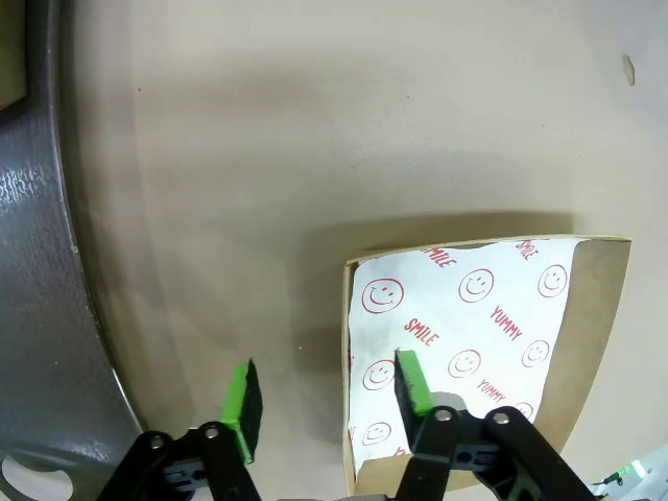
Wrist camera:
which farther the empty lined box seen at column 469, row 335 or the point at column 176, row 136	the empty lined box seen at column 469, row 335
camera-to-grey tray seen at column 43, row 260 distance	13.9 cm
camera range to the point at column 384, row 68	13.1 cm
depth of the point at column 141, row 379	17.0 cm
